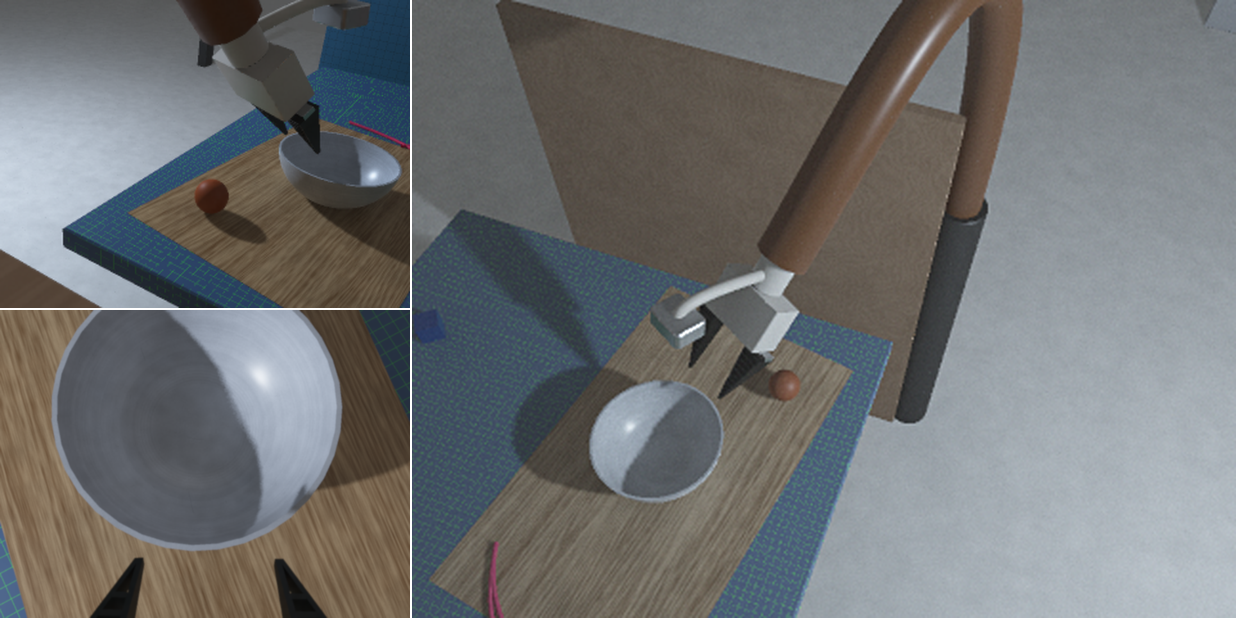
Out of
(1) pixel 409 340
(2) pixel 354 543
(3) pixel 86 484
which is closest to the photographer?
(3) pixel 86 484

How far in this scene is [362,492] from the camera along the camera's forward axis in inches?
9.28

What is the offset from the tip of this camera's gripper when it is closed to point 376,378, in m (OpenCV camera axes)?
(0.129, -0.105, 0.110)

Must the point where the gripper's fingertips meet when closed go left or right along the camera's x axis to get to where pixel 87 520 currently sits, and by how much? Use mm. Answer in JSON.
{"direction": "left", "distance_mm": 86}

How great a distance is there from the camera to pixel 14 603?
0.225m

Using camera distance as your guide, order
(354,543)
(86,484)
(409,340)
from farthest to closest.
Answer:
(409,340)
(354,543)
(86,484)

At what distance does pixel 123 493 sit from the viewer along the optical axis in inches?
8.00

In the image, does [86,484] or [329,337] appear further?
[329,337]

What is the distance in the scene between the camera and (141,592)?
22.6cm

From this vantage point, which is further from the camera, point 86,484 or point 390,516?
point 390,516

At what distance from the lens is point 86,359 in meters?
0.199

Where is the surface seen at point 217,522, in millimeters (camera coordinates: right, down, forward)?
(8, 36, 201)

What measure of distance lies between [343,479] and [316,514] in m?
0.032

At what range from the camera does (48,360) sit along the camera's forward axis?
0.809 ft

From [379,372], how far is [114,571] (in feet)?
0.805

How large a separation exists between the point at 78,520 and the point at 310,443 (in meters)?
0.167

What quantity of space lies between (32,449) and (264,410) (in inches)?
6.75

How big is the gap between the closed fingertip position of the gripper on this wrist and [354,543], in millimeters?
142

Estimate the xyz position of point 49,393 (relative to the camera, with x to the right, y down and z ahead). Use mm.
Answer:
(-116, -53, 243)

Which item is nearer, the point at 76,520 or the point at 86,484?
the point at 86,484

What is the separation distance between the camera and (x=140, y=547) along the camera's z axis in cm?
23.0

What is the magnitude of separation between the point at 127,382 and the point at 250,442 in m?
0.097

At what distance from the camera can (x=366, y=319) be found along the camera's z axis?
9.99 inches

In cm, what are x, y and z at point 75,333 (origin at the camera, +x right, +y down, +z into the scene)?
(-7.4, -7.5, 18.6)

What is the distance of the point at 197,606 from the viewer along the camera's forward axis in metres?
0.225

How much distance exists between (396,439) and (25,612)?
293mm
